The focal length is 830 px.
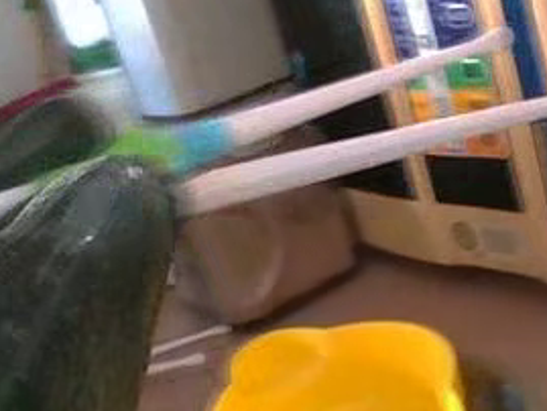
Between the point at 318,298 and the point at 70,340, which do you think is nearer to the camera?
the point at 70,340

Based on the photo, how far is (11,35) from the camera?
2.848ft

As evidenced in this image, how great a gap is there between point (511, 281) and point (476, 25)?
178 millimetres

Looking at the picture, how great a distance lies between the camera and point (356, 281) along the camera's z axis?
1.924 ft

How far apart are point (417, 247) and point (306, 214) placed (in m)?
0.080

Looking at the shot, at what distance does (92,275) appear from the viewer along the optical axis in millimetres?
79

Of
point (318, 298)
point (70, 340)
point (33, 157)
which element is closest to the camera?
point (70, 340)

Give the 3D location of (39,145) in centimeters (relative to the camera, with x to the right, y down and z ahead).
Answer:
(-4.8, -1.3, 17.9)

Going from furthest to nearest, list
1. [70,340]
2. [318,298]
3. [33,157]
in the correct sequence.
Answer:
[318,298], [33,157], [70,340]

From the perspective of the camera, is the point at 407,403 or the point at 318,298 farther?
the point at 318,298

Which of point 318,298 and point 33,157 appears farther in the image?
point 318,298

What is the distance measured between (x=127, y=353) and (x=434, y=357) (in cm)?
29.7

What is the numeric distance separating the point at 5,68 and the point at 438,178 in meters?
0.546

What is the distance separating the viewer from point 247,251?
55.0 cm

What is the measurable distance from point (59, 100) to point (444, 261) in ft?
1.207

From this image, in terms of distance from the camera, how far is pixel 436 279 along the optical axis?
54.8 centimetres

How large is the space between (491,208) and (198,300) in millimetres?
233

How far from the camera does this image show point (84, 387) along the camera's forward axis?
76mm

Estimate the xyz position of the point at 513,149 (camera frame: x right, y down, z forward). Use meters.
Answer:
(0.126, -0.030, 0.423)

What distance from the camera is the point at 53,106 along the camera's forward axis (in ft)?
0.609

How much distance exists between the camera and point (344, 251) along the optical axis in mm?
579

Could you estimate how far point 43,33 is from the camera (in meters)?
0.883

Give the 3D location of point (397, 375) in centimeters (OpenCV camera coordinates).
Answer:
(5.9, 8.1, 39.1)
